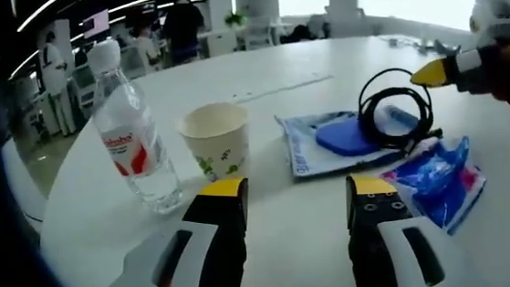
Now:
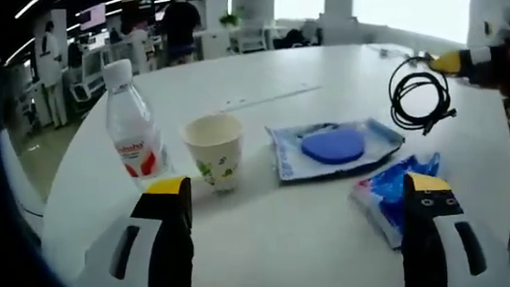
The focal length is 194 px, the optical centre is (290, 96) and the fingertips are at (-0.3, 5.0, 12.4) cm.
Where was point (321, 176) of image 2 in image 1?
[340, 170]
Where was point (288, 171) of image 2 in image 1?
[303, 165]
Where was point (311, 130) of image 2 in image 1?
[326, 119]
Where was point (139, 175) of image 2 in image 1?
[130, 174]
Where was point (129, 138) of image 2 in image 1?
[115, 130]
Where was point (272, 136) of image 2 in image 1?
[283, 126]
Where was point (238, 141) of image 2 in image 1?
[243, 131]
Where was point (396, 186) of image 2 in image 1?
[425, 177]
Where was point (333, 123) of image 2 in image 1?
[349, 111]
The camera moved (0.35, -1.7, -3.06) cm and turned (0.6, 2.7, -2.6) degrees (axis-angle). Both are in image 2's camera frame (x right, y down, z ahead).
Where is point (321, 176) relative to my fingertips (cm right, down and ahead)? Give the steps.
Same point in image 1: (340, 170)
Lens distortion: small
With the camera's turn undone = (340, 170) rotated by (-0.6, -2.7, 2.6) degrees = (327, 174)
Disparity in x = 327 - 321 = 6 px, too small to triangulate
Estimated depth ≈ 24.7 cm
Right of the camera ≈ 4.2 cm
Down from the camera ≈ 10.9 cm
From the fingertips = (right, down, depth) - fingertips = (4.2, 10.9, 24.7) - (-0.3, 5.0, 12.4) = (4.5, 5.9, 12.3) cm
Would the fingertips close on that exact spot? no
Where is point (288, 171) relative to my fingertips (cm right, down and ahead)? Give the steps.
Same point in image 1: (303, 165)
Lens distortion: small
With the camera's turn undone = (303, 165) rotated by (-0.6, -2.7, 2.6) degrees = (291, 167)
Disparity in y = 167 - 171 = -4 px, too small to triangulate
Estimated depth ≈ 24.4 cm
Right of the camera ≈ -0.3 cm
Down from the camera ≈ 9.9 cm
From the fingertips = (right, down, depth) - fingertips = (-0.3, 9.9, 24.4) - (-0.3, 5.0, 12.4) = (0.0, 4.9, 12.0) cm
Would the fingertips close on that exact spot? no
